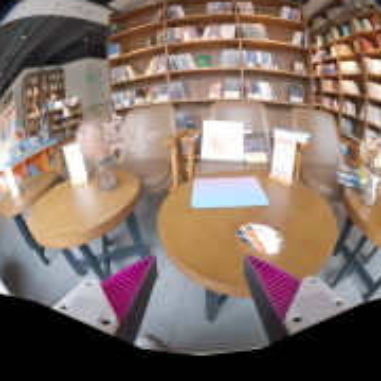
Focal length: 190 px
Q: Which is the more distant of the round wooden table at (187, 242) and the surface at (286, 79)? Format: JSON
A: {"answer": "surface at (286, 79)"}
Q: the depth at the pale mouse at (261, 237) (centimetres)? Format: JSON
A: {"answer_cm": 41}
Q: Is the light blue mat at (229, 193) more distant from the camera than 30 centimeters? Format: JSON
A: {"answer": true}
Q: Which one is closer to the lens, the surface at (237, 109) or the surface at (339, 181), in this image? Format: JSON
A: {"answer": "surface at (339, 181)"}
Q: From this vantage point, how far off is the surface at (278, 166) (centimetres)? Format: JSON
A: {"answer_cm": 71}
